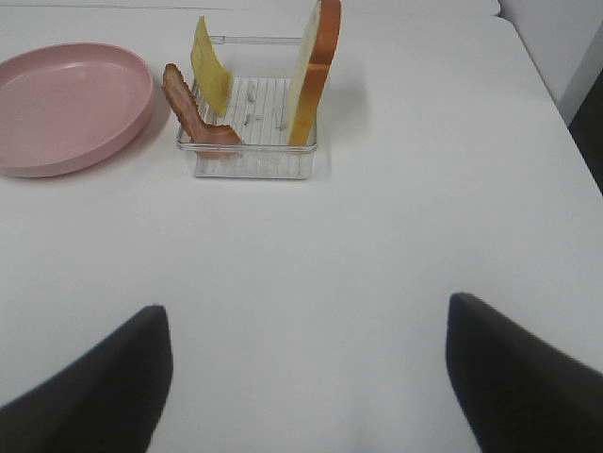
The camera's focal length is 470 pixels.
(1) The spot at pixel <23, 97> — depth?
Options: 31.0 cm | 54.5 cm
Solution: 54.5 cm
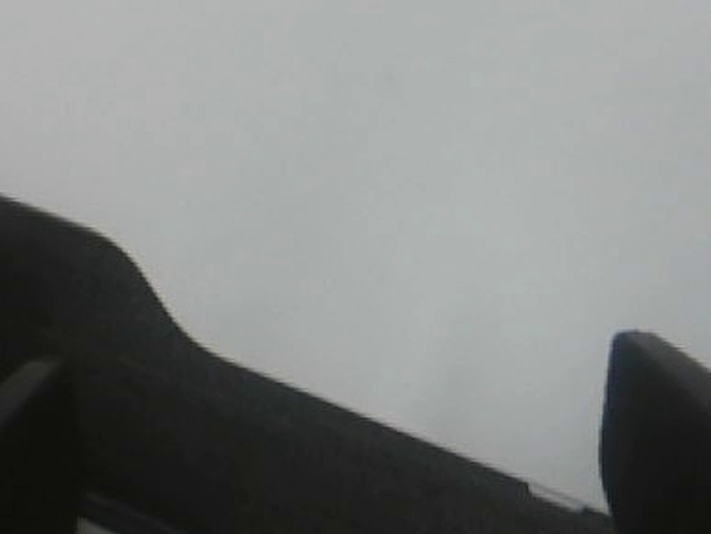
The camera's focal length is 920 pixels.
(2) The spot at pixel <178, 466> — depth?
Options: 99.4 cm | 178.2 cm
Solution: 99.4 cm
